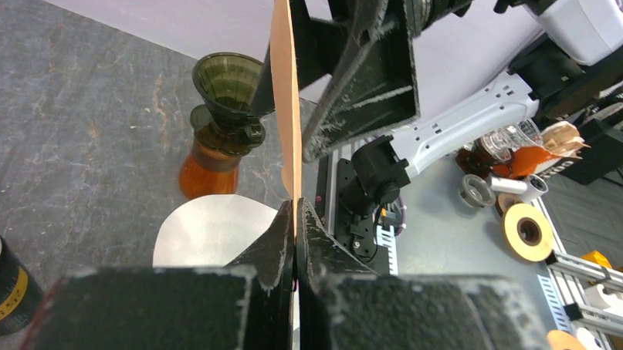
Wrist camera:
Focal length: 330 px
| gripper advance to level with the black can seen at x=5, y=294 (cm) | 1.2 |
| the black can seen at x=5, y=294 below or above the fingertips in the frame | below |
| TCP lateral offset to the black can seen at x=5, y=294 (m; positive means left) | 0.240 |
